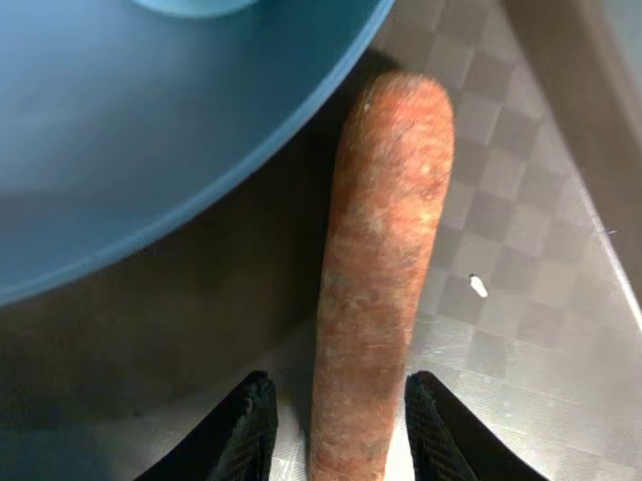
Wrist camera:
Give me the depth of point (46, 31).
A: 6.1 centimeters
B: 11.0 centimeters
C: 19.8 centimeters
B
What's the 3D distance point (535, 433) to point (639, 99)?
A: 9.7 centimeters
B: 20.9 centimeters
A
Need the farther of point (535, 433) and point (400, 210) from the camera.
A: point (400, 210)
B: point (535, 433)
B
